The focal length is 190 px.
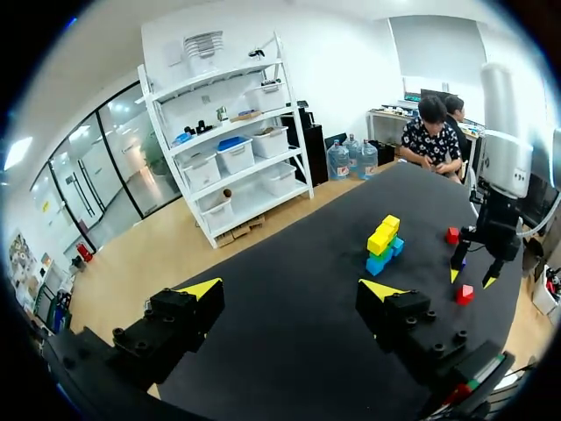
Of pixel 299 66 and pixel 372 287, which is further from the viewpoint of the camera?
pixel 299 66

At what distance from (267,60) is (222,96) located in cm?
58.1

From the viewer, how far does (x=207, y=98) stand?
1375mm

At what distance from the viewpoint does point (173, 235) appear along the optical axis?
6.211 feet

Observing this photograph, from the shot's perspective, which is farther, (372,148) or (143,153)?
(143,153)

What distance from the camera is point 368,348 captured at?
0.234 metres

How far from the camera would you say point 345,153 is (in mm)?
1919

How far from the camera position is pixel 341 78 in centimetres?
186.8

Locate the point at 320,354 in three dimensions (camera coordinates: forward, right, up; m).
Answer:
(0.247, 0.054, -0.242)

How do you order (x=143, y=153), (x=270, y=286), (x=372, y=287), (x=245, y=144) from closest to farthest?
(x=372, y=287) < (x=270, y=286) < (x=245, y=144) < (x=143, y=153)

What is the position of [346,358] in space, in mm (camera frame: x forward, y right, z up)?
(231, 98, -243)

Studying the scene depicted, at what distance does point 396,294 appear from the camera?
0.256ft

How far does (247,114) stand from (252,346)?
4.647 ft

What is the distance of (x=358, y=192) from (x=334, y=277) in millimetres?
350

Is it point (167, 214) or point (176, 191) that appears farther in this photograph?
point (176, 191)

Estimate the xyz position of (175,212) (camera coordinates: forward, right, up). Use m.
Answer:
(2.323, -1.643, 0.024)

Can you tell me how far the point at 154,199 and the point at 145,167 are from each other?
569mm

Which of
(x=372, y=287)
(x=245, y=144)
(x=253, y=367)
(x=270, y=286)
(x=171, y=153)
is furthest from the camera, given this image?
(x=245, y=144)

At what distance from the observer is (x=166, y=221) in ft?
7.187

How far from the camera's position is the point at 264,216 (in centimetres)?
184.6

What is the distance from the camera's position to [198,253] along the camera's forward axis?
5.228 feet

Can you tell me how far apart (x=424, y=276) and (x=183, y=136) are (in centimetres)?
152.2

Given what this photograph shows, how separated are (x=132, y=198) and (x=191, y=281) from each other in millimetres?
2904
